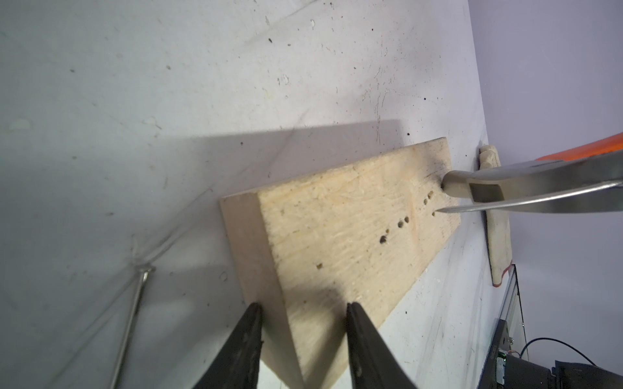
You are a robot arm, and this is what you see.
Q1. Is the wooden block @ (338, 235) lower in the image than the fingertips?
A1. No.

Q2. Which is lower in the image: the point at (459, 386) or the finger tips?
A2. In the image, the point at (459, 386) appears lower than the finger tips.

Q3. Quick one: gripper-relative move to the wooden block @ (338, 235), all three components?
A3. The fingertips need to go 14 millimeters to the right, 28 millimeters up and 16 millimeters forward.

